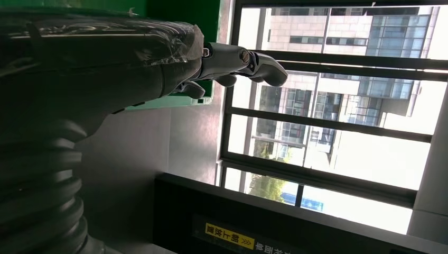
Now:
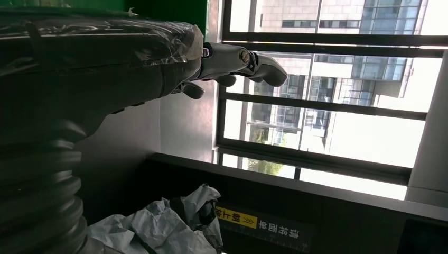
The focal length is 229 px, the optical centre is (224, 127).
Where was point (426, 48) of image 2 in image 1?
[431, 72]
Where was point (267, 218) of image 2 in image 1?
[264, 241]
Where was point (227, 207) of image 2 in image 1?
[227, 228]
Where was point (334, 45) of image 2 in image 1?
[340, 63]
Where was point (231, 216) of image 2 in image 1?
[230, 236]
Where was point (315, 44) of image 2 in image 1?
[322, 62]
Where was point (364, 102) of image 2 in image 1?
[371, 120]
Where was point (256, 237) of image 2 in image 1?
out of view
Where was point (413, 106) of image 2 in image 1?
[419, 127]
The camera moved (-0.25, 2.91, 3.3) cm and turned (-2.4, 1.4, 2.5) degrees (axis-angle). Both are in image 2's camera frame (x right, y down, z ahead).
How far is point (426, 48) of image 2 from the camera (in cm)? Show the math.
Same point in image 1: (431, 72)
Lens distortion: small
With the camera's turn undone = (431, 72) rotated by (2.4, -1.4, -2.5) degrees = (421, 54)
Disparity in y = 54 - 48 = 6 px, too small to triangulate
Depth ~ 208.9 cm
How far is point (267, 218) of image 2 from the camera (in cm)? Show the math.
Same point in image 1: (264, 241)
Lens distortion: small
With the camera's turn undone = (264, 241) rotated by (2.4, -1.4, -2.5) degrees = (262, 227)
Disparity in y = 227 - 218 = 9 px, too small to triangulate
Depth ~ 37.6 cm
